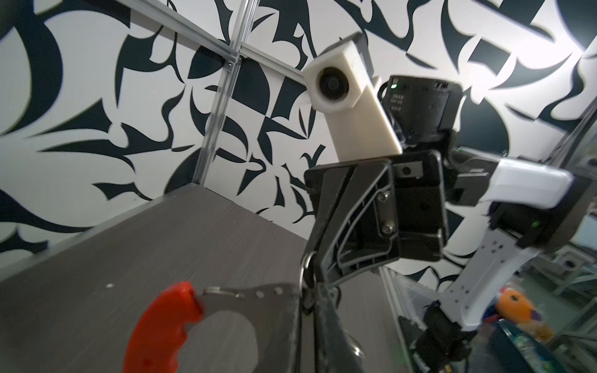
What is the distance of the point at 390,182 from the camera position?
0.13 meters

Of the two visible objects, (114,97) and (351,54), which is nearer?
(351,54)

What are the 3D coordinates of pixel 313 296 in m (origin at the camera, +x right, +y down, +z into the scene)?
(0.003, 0.049, 0.093)

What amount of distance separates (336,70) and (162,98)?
0.52 meters

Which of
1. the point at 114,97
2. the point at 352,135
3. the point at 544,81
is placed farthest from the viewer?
the point at 544,81

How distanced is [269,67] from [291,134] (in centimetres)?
20.4

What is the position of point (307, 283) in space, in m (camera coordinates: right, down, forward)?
(0.001, 0.045, 0.096)

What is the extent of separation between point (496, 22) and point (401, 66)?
260 millimetres

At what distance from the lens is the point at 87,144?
14.70 inches

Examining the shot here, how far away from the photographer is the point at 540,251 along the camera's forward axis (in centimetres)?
34.3

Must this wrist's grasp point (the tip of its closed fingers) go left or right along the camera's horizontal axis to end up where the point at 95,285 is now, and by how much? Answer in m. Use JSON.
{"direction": "left", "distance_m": 0.342}

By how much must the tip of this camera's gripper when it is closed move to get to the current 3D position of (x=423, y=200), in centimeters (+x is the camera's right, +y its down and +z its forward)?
(7.9, -3.7, 4.4)

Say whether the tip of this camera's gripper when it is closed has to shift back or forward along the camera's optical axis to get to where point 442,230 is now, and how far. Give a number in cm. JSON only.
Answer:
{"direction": "forward", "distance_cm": 4.3}

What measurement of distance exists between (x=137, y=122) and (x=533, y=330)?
1.32 metres

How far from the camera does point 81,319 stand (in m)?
0.30

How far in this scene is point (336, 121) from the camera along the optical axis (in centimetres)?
15.6

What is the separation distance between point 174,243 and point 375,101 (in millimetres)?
518

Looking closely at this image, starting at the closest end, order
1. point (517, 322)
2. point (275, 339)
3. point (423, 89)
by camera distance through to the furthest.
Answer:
point (275, 339) < point (423, 89) < point (517, 322)

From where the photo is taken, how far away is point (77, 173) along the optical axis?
37.6 centimetres

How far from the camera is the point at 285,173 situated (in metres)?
0.74

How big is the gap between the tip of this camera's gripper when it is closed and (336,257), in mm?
23

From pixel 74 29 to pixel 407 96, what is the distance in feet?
1.48

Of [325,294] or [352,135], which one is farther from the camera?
[352,135]

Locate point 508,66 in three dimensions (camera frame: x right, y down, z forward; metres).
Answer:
(0.580, -0.298, 0.595)

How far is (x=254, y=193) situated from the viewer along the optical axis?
0.78 meters

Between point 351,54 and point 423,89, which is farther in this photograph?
point 423,89

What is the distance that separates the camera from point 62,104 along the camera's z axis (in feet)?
1.04
